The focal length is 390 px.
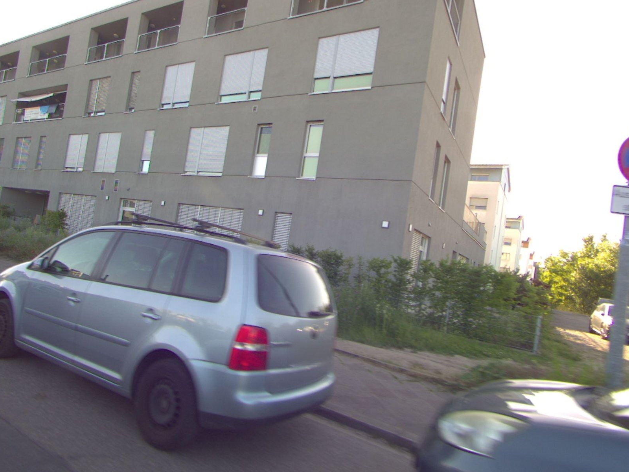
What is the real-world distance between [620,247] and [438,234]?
98.9 feet

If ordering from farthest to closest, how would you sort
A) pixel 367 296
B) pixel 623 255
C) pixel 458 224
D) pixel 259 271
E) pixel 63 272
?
pixel 623 255
pixel 458 224
pixel 367 296
pixel 63 272
pixel 259 271

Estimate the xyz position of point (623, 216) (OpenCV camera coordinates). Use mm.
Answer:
(3502, -206, 4532)

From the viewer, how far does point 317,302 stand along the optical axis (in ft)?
11.4

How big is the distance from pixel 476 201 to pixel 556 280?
1169 cm

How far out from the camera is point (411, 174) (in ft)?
47.2

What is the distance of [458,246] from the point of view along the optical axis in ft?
78.6

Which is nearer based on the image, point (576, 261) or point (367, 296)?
point (367, 296)

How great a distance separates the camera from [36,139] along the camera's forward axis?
28656 mm

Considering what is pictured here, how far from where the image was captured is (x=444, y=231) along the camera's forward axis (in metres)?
19.9

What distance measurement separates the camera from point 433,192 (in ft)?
57.6

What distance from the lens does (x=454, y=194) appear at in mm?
21142

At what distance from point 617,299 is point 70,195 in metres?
48.0

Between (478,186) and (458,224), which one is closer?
(458,224)

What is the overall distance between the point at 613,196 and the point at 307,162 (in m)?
13.3

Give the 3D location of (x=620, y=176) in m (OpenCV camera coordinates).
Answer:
(3.28, -0.61, 4.30)

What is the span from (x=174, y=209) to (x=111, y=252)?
17.8 meters

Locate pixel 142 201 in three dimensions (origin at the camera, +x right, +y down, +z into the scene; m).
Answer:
(-9.84, -1.89, 21.90)

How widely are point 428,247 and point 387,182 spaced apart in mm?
4574

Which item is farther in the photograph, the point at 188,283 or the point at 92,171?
the point at 92,171

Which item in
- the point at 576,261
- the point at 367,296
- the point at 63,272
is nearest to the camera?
the point at 63,272

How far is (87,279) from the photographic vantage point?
11.7ft

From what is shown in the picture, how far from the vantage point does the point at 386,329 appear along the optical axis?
8319mm
